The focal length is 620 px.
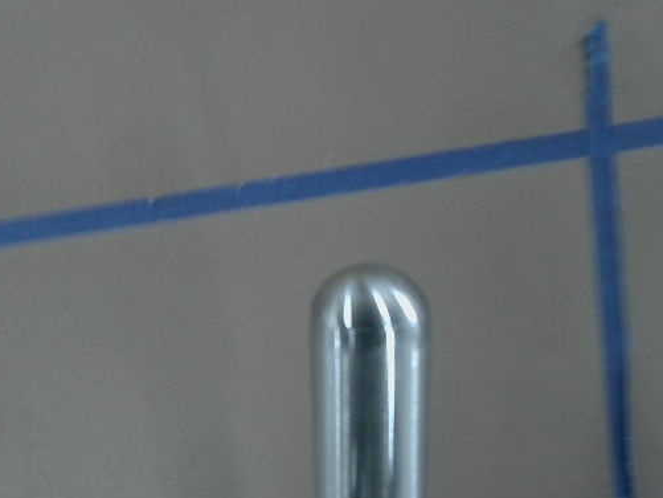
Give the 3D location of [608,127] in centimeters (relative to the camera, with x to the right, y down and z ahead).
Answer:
(11.0, -4.8, 24.8)

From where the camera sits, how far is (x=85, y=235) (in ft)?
0.869

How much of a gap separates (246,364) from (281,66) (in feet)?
0.419

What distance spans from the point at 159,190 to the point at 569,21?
18.0 cm

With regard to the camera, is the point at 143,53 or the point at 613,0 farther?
the point at 143,53

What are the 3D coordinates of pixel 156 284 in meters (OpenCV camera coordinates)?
(-0.075, 0.015, 0.263)

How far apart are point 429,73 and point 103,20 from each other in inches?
5.61

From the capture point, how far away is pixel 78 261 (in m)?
0.266

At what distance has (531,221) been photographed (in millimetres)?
252

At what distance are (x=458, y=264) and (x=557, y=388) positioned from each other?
6.6 centimetres

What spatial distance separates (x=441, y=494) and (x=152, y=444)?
12.6 cm

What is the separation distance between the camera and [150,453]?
267 millimetres

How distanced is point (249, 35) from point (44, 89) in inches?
3.70

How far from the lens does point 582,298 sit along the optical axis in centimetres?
25.2

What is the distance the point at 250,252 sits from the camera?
25.9 centimetres

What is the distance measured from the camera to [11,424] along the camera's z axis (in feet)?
0.890

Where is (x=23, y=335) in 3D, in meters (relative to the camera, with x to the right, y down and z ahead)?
(-0.136, 0.038, 0.269)

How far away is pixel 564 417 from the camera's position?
25.5cm

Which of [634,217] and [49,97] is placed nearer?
[634,217]

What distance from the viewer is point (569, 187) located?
0.250m
